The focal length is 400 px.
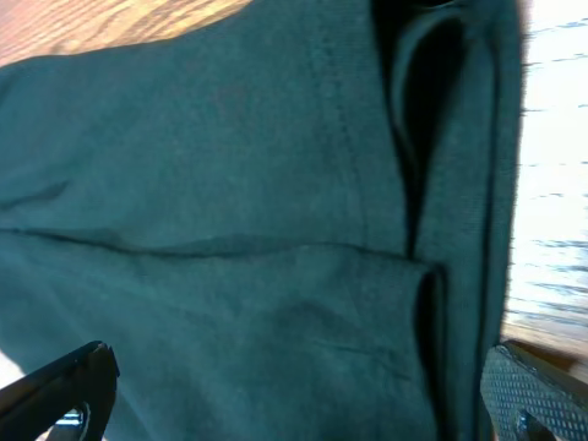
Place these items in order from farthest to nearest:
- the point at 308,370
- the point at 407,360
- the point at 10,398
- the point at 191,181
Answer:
the point at 191,181
the point at 308,370
the point at 407,360
the point at 10,398

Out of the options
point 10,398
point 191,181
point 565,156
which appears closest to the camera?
point 10,398

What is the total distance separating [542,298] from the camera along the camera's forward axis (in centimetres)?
9.0

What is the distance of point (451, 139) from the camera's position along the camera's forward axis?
0.327 ft

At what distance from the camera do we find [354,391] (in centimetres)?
11.8

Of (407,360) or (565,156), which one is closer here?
(565,156)

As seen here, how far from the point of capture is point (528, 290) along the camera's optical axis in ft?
0.301

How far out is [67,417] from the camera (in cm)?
7.9

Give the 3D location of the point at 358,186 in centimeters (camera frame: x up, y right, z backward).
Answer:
(1.0, 1.8, -11.3)

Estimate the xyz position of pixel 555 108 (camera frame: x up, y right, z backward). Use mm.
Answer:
(25, 58, -86)

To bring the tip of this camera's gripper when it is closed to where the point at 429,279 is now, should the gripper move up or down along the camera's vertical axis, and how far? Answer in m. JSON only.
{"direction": "up", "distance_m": 0.019}

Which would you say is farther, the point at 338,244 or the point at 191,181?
the point at 191,181

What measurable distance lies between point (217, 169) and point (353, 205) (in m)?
0.056

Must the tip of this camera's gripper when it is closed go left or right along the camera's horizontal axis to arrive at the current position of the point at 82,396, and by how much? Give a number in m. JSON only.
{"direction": "left", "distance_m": 0.045}

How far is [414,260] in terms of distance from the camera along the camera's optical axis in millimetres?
107

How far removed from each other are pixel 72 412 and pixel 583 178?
0.117m

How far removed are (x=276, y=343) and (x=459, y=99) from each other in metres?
0.095

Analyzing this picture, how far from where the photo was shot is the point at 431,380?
105mm

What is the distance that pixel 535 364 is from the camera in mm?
78

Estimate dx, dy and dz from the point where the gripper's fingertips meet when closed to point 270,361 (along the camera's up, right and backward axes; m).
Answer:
(-0.015, -0.010, -0.044)

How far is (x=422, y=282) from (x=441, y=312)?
0.035ft

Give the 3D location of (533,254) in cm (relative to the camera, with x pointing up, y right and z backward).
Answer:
(-0.8, 5.6, -9.1)

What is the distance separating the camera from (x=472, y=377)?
0.327 feet

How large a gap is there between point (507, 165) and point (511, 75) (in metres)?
0.021

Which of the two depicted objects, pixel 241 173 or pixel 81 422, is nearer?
pixel 81 422

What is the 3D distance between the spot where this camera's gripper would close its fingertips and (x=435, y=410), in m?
0.040
